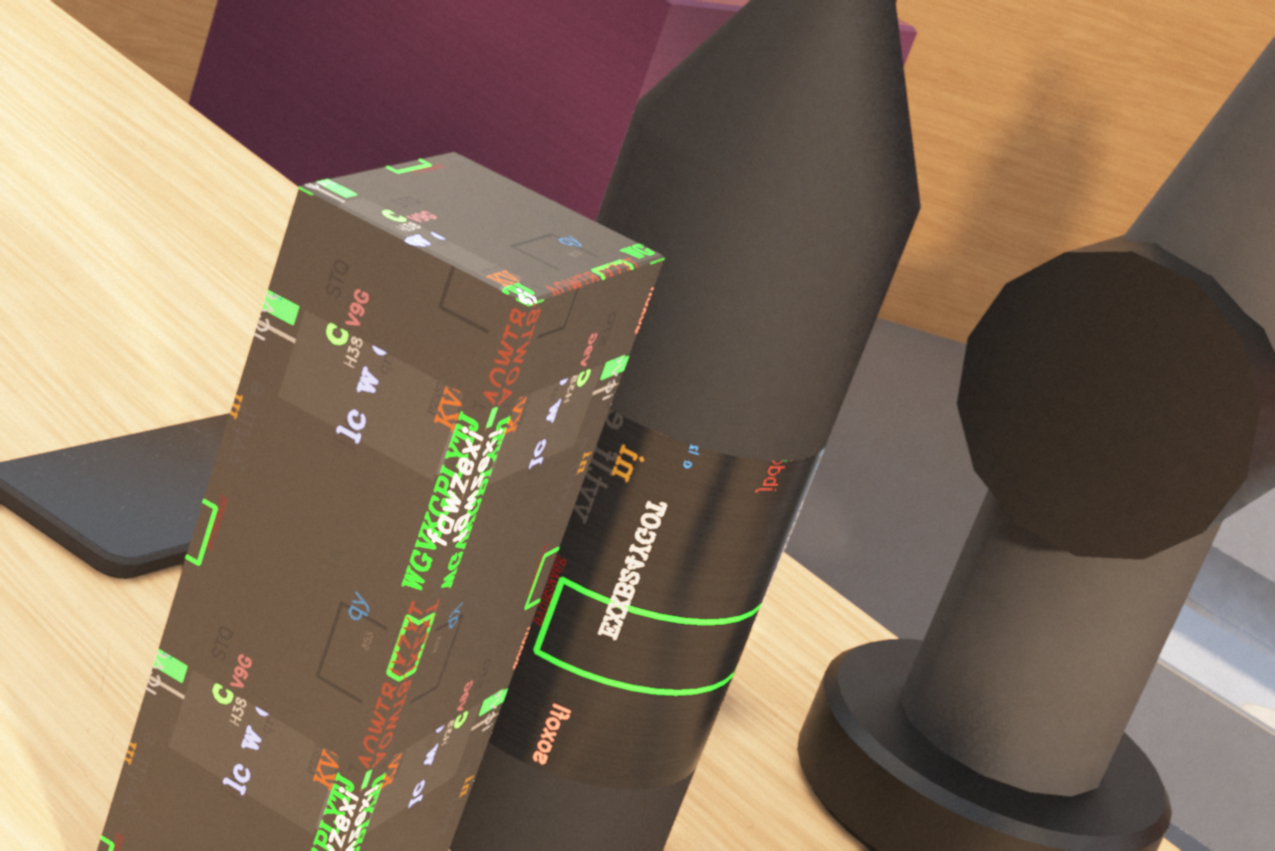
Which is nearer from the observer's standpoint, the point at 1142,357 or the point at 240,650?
the point at 240,650

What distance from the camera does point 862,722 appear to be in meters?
0.889

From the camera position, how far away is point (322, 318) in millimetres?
641

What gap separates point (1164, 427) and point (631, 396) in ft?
0.609

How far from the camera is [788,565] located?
108.2 centimetres

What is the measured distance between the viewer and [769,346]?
72.5 cm

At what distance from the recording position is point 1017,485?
0.842m

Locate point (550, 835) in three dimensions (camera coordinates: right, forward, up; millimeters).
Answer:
(-27, 784, -125)

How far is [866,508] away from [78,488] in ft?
9.450

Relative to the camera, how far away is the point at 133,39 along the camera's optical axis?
428.4 cm

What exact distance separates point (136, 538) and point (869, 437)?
316.8 centimetres

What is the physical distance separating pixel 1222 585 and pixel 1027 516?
1.731m

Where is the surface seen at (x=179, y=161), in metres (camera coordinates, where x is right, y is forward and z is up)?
(-0.228, 1.283, 0.131)

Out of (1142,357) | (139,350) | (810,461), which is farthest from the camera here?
(139,350)

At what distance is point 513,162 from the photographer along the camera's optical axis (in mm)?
2313

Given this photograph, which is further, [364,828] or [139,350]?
[139,350]

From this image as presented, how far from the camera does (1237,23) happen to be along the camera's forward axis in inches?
174.38

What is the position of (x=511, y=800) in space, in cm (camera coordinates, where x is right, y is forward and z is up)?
(-3.8, 78.2, -11.4)

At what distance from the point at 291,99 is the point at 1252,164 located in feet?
5.964

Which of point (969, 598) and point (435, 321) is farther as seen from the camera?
point (969, 598)

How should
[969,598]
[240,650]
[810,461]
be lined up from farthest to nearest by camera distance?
[969,598] → [810,461] → [240,650]

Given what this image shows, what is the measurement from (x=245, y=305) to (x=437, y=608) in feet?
1.681

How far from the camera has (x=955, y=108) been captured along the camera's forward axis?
175.17 inches
